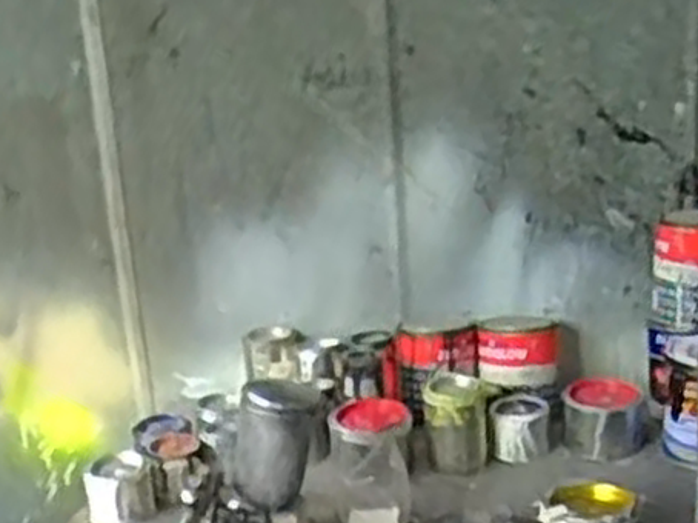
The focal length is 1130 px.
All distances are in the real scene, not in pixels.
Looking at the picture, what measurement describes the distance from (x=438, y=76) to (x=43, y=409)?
2.478 feet

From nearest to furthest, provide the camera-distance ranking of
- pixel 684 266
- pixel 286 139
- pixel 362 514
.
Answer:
pixel 362 514
pixel 684 266
pixel 286 139

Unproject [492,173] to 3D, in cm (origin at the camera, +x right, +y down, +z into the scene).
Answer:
(19.2, -11.6, 151.2)

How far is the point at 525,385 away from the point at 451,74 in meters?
0.41

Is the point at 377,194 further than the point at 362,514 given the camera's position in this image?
Yes

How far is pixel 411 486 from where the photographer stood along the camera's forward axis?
4.267 ft

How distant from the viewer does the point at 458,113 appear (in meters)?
1.50

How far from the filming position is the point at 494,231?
154.4 cm

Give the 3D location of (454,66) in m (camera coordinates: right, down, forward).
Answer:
(0.136, -0.247, 1.474)

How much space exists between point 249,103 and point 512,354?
0.49 m

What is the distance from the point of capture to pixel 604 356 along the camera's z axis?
1664 millimetres

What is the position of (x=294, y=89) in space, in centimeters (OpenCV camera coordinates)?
(-7.1, -22.5, 154.2)

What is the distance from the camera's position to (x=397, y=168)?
1519 mm

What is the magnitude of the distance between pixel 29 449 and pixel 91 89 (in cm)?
55.9

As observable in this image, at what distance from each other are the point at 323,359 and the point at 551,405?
33.5 centimetres

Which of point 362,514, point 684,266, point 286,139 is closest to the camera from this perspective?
point 362,514

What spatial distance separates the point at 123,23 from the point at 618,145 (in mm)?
665

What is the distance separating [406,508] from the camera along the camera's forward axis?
125.8 centimetres

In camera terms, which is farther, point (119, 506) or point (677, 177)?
point (677, 177)

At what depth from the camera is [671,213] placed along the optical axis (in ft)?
4.91

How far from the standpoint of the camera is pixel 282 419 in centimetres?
116.2

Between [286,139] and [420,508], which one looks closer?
[420,508]

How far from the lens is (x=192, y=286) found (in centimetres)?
168.6
